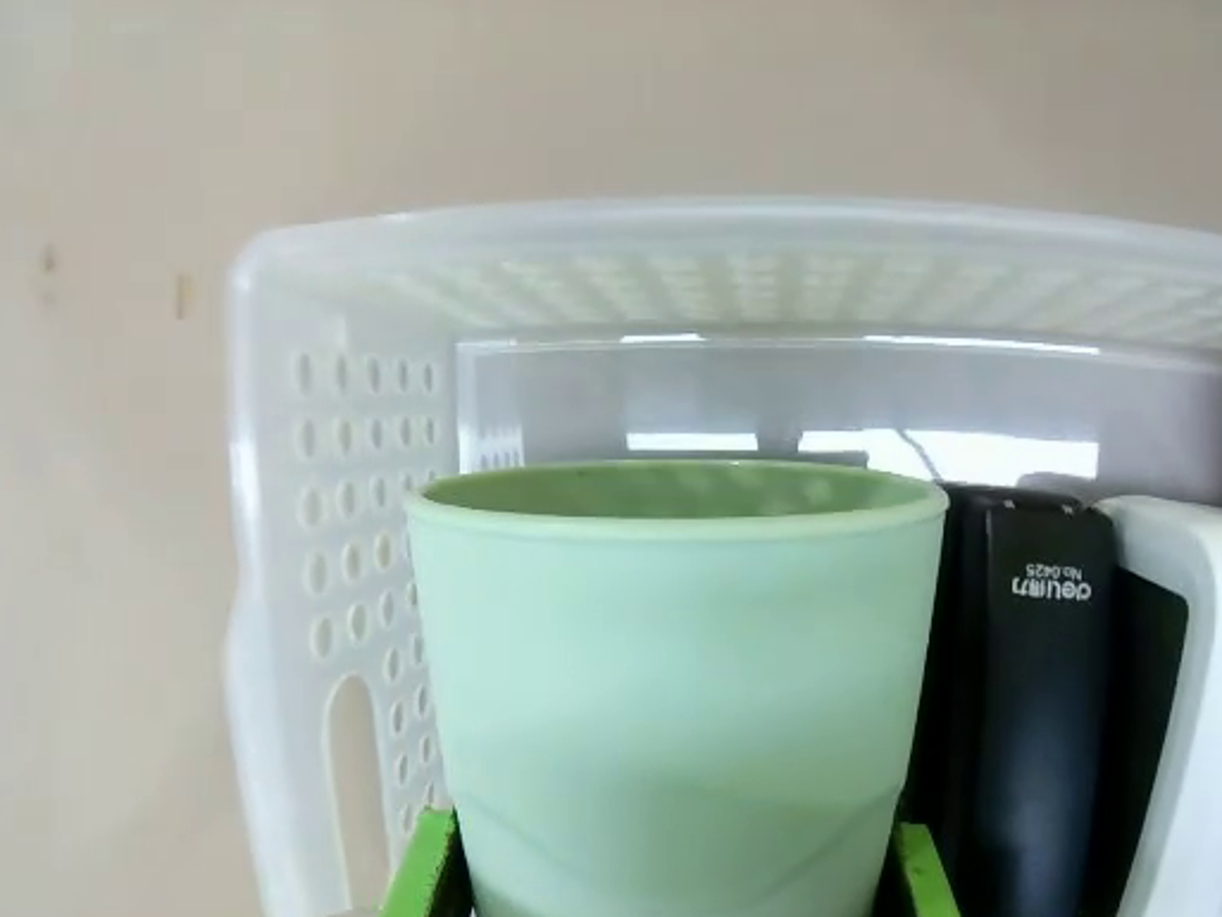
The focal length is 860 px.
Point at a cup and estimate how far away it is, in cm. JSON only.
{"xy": [680, 644], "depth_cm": 9.2}
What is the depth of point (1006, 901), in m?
0.146
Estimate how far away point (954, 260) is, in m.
0.119
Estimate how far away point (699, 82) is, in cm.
17.7
